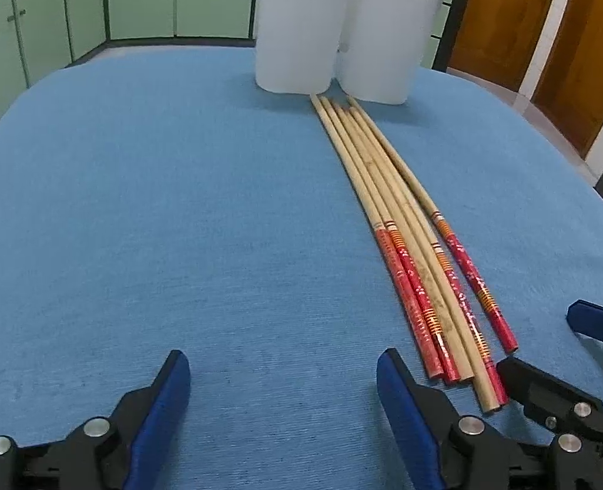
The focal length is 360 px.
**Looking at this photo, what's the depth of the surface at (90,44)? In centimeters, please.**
About 156.7 cm

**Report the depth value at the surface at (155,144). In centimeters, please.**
About 20.4 cm

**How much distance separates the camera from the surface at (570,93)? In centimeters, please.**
About 193.7 cm

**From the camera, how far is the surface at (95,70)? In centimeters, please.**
About 28.9 cm

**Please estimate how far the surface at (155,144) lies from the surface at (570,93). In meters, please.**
About 2.927 m

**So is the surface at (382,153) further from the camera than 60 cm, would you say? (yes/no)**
No

